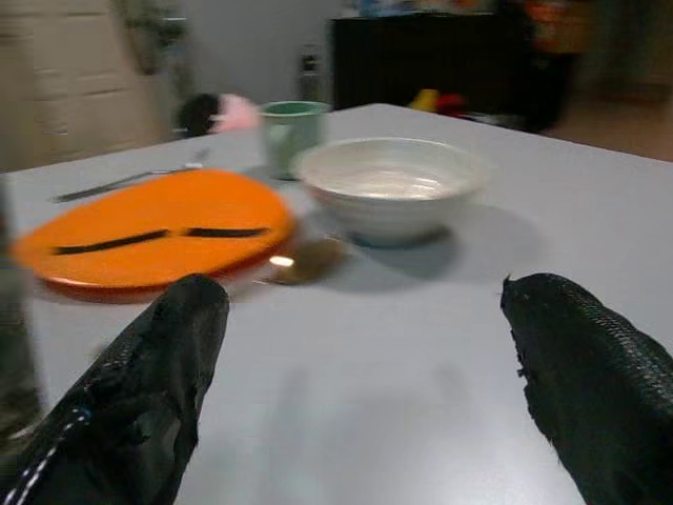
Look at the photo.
1. From where the camera stands, is point (451, 441) or point (561, 307) closer?
point (561, 307)
2. the depth at point (445, 453)?
about 20.6 centimeters
3. 9 centimeters: is point (111, 426) farther than that from the camera?
no
4. What is the Euclidean distance between point (537, 396) and point (561, 307)?
about 2.1 centimeters
5. What's the range from the camera to point (537, 396)?
about 8.6 centimeters
